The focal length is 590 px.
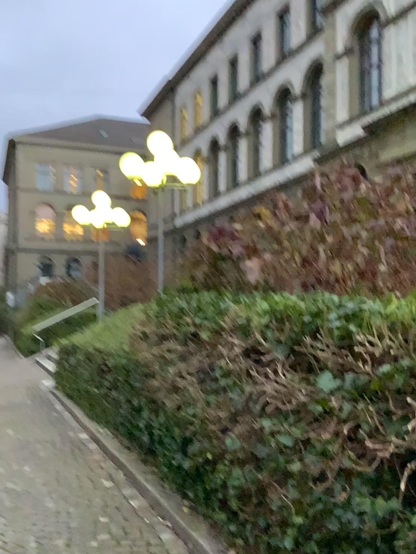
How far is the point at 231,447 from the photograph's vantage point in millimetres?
3257

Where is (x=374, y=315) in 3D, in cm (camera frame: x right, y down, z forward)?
(72, 17, 258)

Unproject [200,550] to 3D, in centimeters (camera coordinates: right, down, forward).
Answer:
(-4, 166, 355)

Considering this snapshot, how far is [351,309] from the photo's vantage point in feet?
8.95

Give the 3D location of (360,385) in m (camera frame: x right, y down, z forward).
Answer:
(0.64, 0.46, 2.49)

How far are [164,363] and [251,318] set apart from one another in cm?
148

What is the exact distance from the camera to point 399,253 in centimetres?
367

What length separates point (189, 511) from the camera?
400 centimetres

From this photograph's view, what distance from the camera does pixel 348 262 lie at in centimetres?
396

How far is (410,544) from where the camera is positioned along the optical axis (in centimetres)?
214

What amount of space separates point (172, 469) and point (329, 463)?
1.92 metres

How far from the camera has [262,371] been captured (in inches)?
127

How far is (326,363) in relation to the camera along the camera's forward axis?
272 centimetres

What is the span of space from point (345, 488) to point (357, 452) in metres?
0.16

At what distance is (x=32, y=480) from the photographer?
4.77 meters
